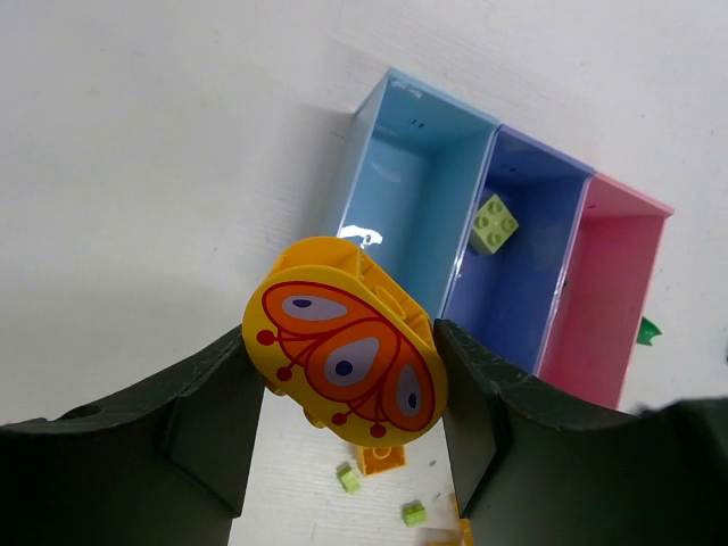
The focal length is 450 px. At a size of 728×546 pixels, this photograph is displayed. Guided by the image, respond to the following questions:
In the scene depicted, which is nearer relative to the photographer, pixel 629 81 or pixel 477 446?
pixel 477 446

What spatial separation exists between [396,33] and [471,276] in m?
0.19

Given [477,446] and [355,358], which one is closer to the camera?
[477,446]

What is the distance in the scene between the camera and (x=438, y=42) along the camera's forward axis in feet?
1.09

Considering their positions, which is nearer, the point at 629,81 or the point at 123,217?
the point at 123,217

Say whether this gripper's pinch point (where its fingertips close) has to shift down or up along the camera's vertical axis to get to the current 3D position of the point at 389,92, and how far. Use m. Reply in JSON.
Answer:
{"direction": "up", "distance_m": 0.125}

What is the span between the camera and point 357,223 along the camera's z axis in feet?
1.03

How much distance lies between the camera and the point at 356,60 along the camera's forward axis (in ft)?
1.03

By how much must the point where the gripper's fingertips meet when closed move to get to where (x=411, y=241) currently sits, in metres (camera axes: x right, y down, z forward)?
(0.038, -0.044, 0.176)

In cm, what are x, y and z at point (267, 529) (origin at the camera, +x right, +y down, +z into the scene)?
(-6.9, 17.3, 30.5)

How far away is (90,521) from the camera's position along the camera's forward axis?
0.189 ft

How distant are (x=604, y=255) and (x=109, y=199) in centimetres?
35.4

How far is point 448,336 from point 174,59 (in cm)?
26.2

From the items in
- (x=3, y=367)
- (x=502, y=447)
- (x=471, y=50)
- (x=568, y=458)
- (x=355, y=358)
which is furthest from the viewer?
(x=471, y=50)

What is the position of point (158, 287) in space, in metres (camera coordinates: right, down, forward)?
(-0.132, 0.005, 0.280)

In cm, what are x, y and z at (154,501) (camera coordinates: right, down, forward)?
(-3.3, 3.4, 6.9)

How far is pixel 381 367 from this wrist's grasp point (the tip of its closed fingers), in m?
0.03

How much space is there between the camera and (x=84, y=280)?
26.8cm

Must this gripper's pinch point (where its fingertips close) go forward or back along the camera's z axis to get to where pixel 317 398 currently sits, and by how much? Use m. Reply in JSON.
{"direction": "back", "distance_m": 0.025}

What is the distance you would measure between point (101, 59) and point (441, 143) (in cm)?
22.0

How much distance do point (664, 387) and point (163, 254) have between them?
0.44 m

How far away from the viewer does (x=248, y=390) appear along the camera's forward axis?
11.9 centimetres

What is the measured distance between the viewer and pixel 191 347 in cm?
28.7

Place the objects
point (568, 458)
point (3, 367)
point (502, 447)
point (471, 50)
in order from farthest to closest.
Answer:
point (471, 50) → point (3, 367) → point (502, 447) → point (568, 458)

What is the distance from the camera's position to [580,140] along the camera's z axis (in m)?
0.37

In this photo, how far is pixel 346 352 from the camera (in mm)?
118

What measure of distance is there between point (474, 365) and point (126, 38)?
295 mm
